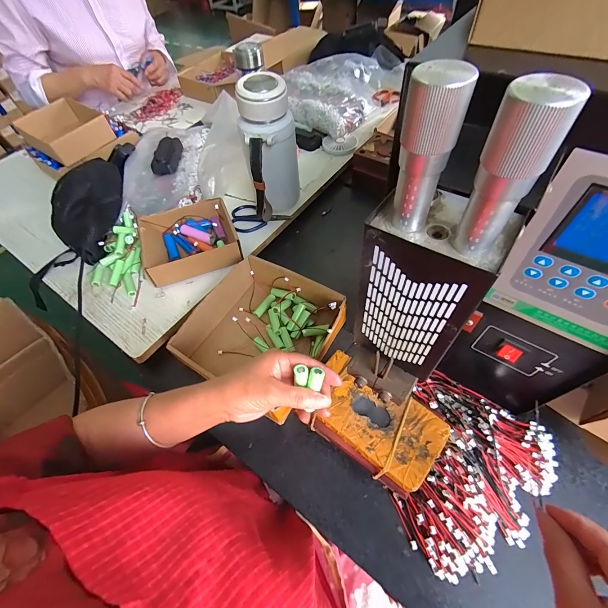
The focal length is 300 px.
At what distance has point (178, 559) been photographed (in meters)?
0.207

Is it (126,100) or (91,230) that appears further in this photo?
(126,100)

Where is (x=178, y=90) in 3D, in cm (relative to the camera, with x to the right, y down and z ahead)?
(-42.5, -72.5, 102.7)

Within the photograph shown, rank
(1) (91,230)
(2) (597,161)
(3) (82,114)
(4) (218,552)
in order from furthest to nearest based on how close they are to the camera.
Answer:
(3) (82,114), (1) (91,230), (4) (218,552), (2) (597,161)

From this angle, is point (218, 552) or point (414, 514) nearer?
point (218, 552)

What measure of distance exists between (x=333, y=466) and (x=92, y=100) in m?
1.256

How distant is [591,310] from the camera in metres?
0.238

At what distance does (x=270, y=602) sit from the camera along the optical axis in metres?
0.208

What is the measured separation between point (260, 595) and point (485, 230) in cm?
26.7

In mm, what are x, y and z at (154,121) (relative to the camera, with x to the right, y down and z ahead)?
(-463, -564, 935)

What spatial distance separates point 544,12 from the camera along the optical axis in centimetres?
16.7

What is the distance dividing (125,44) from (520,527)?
1.553m

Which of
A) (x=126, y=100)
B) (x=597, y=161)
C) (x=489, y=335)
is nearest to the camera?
(x=597, y=161)

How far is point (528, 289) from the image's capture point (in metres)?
0.257

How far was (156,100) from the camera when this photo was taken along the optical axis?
989 mm

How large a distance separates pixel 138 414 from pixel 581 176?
425 millimetres

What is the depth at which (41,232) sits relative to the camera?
67.1 centimetres

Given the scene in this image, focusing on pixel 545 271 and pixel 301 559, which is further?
pixel 301 559

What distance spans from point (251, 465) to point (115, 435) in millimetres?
172

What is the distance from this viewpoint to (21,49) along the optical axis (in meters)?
0.873

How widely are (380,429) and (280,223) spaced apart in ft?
1.463

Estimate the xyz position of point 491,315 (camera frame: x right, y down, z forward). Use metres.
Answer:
(0.187, 0.012, 0.302)

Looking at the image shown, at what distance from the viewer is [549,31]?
17.4 centimetres
